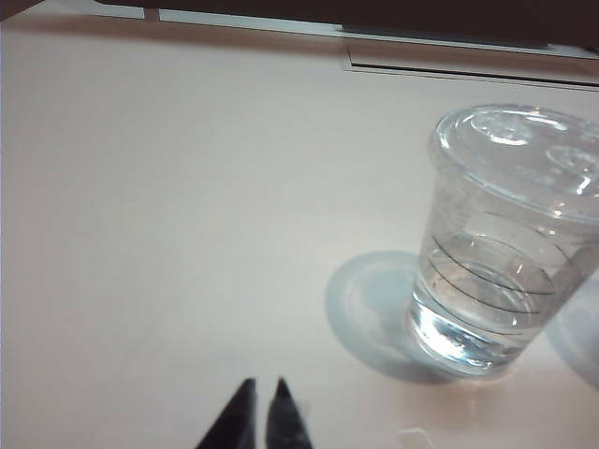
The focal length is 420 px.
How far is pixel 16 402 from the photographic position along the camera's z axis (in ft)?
0.671

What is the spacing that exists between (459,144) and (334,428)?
0.475 feet

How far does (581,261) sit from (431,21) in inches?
24.67

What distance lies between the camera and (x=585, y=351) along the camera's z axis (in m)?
0.255

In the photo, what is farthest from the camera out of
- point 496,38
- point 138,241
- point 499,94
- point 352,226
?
point 496,38

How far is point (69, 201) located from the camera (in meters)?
0.323

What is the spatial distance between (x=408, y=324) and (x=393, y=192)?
0.480 ft

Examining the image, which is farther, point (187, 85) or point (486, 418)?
point (187, 85)

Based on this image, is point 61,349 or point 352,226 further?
point 352,226

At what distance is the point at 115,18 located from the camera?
0.685 m

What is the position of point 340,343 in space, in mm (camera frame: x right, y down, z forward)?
(19, 68, 244)

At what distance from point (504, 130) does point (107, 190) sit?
0.288 m

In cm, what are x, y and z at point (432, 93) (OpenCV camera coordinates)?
(16.1, -17.1, 54.9)

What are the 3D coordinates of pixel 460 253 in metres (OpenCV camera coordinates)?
(0.068, 0.012, 0.188)

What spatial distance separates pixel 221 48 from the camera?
2.017ft

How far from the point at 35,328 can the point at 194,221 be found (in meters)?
0.121

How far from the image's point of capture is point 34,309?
246 millimetres

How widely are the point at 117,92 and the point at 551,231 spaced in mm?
465

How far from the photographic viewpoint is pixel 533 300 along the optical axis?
188 millimetres

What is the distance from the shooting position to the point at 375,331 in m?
0.253

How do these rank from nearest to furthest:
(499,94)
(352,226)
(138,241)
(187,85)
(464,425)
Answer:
(464,425), (138,241), (352,226), (187,85), (499,94)

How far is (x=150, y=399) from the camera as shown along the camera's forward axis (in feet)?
0.693

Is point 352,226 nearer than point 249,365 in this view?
No
